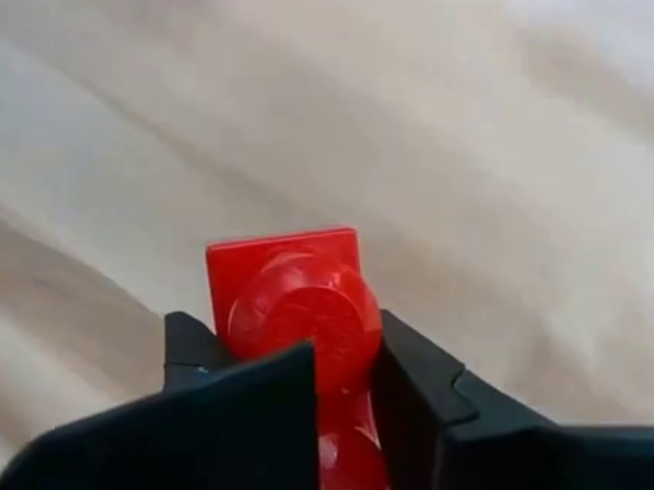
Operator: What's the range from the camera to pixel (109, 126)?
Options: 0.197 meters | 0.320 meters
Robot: 0.197 meters
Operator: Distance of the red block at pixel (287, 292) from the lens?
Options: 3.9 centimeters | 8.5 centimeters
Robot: 8.5 centimeters
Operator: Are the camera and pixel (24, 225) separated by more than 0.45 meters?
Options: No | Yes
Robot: No
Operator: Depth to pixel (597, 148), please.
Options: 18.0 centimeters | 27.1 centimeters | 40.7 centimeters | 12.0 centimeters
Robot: 18.0 centimeters
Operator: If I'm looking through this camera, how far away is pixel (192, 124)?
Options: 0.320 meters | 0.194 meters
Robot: 0.194 meters
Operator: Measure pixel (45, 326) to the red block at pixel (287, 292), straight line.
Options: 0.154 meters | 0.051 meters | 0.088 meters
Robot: 0.154 meters
